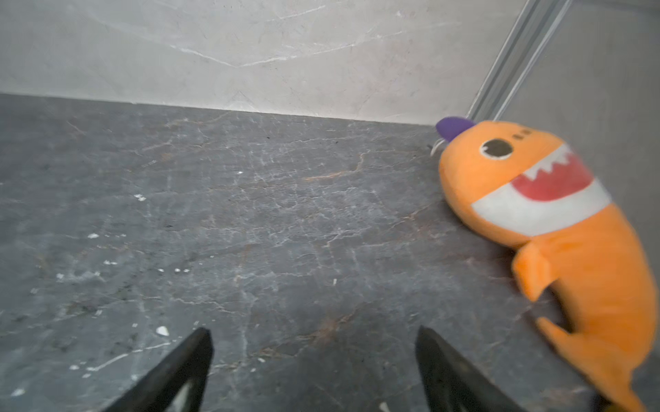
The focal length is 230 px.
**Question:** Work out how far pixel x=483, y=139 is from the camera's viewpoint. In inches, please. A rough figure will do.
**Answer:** Around 9 inches.

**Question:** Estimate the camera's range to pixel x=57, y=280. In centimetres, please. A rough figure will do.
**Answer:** It's about 19 centimetres away.

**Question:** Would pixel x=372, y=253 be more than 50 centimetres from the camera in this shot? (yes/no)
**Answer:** no

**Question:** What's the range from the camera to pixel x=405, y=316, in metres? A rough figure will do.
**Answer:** Depth: 0.19 metres.

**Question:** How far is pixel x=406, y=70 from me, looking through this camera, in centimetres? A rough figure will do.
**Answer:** About 39 centimetres.

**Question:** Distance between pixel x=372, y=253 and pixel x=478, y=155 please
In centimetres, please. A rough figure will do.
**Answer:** Just about 13 centimetres.

